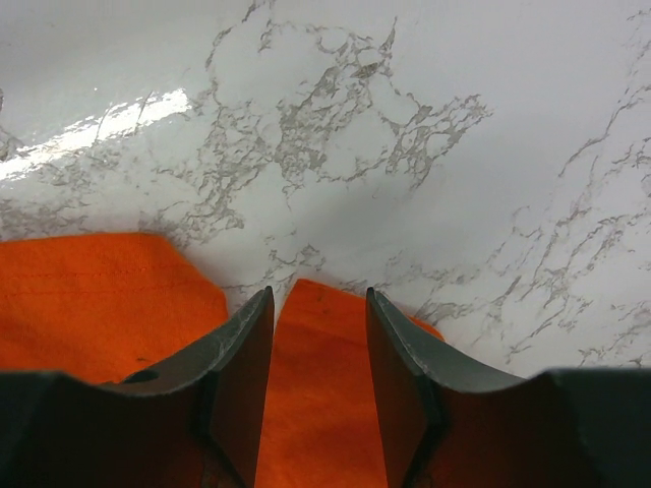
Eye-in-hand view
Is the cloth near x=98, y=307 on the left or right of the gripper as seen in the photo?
left

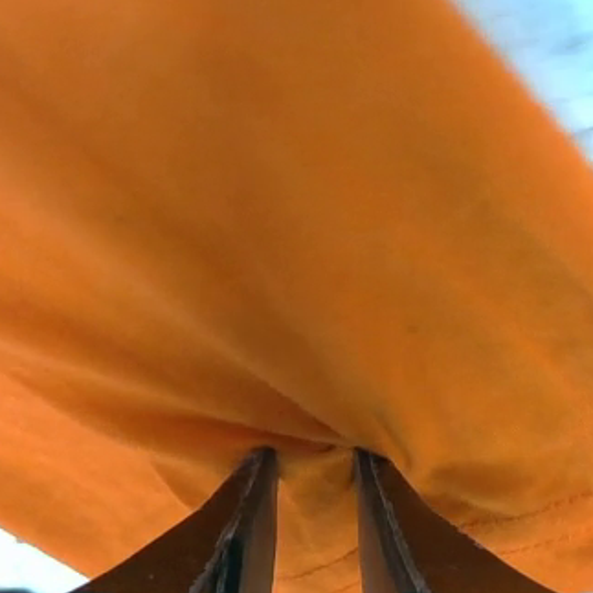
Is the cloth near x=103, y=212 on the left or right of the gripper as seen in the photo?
left

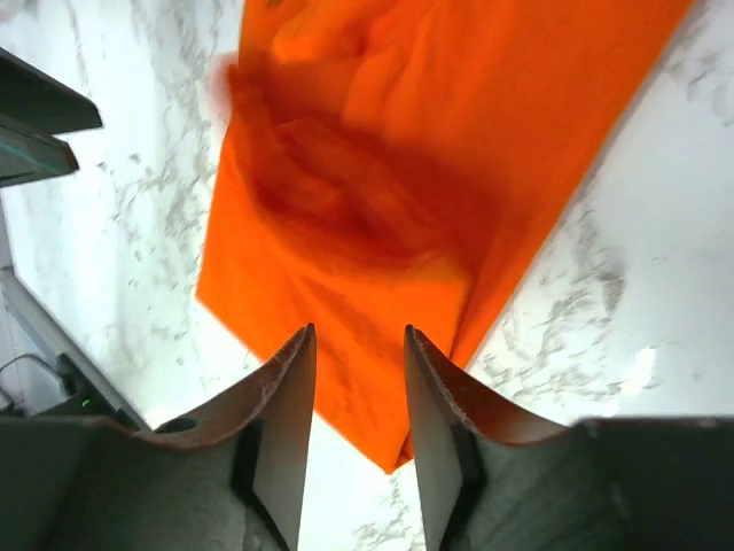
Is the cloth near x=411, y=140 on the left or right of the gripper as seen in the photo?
right

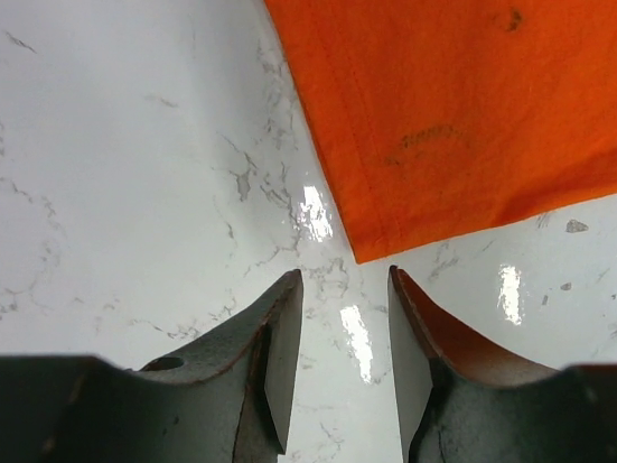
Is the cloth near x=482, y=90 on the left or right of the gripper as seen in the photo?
right

